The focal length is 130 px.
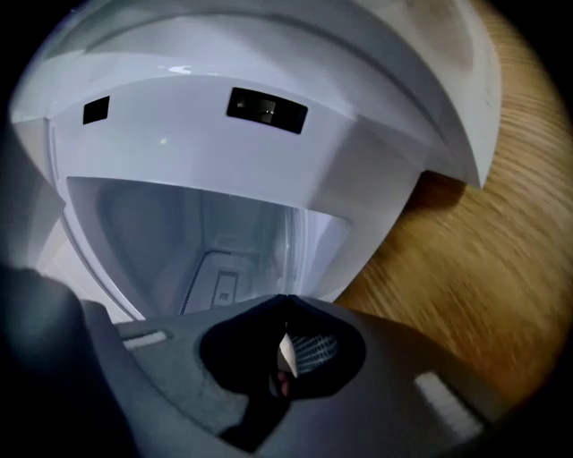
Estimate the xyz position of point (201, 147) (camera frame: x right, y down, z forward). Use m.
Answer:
(-0.030, -0.029, 0.039)

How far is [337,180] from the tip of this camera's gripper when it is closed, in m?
0.10

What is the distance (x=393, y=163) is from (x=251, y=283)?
342 millimetres

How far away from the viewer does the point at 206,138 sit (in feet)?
0.12

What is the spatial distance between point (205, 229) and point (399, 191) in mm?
385

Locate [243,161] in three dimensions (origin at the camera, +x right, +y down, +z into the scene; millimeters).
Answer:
(-15, -24, 44)

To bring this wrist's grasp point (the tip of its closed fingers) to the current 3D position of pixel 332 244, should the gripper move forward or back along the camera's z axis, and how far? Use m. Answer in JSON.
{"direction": "back", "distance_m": 0.033}

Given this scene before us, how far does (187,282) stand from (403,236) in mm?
361

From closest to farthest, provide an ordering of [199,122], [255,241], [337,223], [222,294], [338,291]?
1. [199,122]
2. [337,223]
3. [338,291]
4. [222,294]
5. [255,241]

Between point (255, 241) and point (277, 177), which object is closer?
point (277, 177)

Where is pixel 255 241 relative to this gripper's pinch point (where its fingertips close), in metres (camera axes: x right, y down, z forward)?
(-0.079, -0.017, 0.263)

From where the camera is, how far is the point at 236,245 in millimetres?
365

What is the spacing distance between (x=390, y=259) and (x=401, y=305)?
30 millimetres

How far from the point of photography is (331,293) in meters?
0.10

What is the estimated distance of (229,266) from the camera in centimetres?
32.9

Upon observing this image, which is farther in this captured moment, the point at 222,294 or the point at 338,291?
the point at 222,294

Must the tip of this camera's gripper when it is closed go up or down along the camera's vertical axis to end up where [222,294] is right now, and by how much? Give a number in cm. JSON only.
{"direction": "down", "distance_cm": 9.5}

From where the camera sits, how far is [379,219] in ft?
0.20

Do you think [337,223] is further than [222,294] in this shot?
No

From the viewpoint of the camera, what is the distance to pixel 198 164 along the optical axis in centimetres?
4.2

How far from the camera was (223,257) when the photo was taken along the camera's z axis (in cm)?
34.2

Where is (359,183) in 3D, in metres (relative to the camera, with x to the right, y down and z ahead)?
(0.030, -0.019, 0.050)

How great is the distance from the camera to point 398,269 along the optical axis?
0.226 ft

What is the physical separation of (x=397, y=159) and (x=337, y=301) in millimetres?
124

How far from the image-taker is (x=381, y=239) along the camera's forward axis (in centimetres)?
6.8

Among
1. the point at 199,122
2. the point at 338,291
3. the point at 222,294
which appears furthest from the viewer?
the point at 222,294

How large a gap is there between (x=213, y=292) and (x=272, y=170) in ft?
1.04
